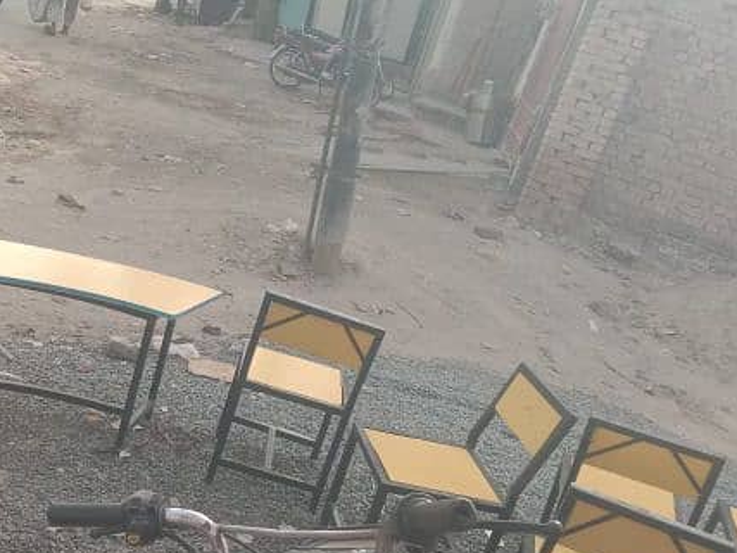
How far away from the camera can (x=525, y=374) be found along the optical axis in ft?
15.8

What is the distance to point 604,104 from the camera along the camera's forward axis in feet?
37.8

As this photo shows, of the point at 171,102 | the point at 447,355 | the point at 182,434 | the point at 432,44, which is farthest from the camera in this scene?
the point at 432,44

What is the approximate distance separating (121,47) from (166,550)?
47.9 feet

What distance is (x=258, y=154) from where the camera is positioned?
12192mm

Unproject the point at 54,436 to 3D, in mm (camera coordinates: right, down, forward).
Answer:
(-1432, 728, 4791)

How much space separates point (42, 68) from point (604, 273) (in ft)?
24.1

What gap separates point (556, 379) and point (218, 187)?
390 centimetres

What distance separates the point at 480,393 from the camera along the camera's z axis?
7181 millimetres

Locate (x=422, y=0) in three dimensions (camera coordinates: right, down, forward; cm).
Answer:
(105, -556, 2226)

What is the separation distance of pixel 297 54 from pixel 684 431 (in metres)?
12.3

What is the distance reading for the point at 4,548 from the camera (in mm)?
3736

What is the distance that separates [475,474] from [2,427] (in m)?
2.11

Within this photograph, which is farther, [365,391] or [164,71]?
[164,71]

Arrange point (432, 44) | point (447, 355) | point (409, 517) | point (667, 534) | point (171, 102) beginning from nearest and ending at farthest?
point (409, 517) → point (667, 534) → point (447, 355) → point (171, 102) → point (432, 44)

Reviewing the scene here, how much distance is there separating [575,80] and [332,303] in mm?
4806

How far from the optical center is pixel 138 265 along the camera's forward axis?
24.6 feet

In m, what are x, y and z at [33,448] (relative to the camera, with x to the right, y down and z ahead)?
(-1.47, 0.75, 4.61)

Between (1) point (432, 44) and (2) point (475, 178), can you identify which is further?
(1) point (432, 44)

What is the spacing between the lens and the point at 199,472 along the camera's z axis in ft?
16.0

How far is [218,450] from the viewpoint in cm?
476

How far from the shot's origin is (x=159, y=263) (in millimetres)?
7661

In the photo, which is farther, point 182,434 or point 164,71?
point 164,71
